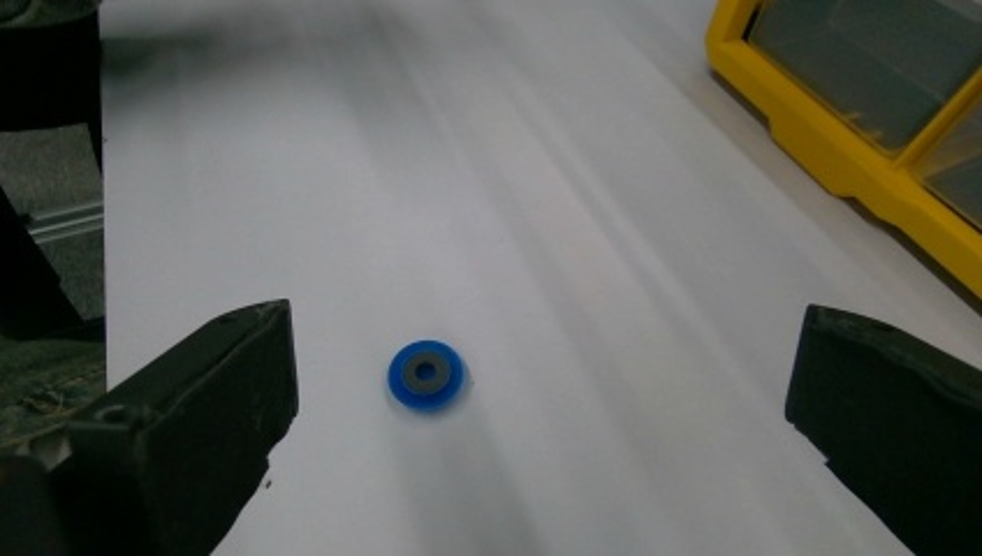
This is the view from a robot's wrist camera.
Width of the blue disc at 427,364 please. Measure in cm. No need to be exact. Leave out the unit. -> 3
